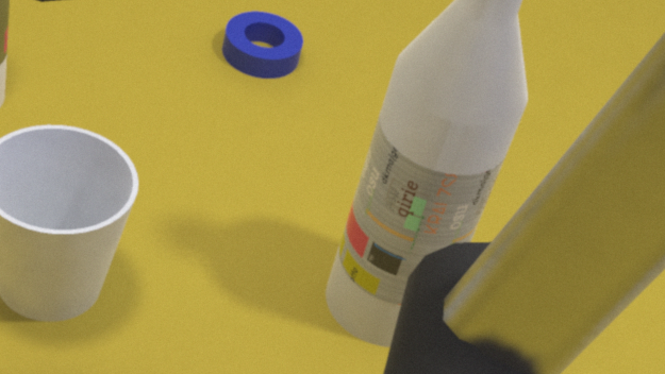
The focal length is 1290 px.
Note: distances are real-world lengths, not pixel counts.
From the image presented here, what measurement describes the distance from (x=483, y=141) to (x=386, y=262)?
10.8 cm

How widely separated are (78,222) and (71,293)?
0.204 ft

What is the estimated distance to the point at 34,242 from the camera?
2.320 feet

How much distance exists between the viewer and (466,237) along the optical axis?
76.3 centimetres

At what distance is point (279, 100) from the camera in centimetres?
97.0

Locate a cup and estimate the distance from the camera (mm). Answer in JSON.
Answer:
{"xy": [57, 198], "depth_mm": 790}

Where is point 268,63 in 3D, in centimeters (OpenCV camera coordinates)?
(-4.8, -9.4, 97.6)

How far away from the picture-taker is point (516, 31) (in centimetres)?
68.4

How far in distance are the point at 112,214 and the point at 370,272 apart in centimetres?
16.0

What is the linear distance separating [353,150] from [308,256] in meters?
0.121

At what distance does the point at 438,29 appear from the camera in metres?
0.688

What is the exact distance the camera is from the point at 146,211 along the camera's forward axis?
0.854 m

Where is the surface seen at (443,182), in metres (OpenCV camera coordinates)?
(0.061, -0.003, 0.717)

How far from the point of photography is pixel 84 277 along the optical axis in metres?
0.744

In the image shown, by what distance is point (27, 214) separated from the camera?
2.587 feet
